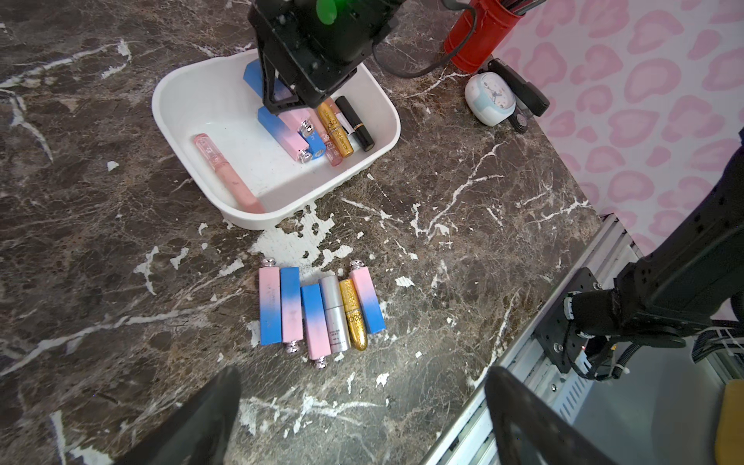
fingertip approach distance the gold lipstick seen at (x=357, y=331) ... 14.5 cm
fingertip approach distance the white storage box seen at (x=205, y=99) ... 25.0 cm
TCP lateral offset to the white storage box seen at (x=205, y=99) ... 17.1 cm left
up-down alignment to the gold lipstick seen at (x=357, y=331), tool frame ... 13.1 cm down
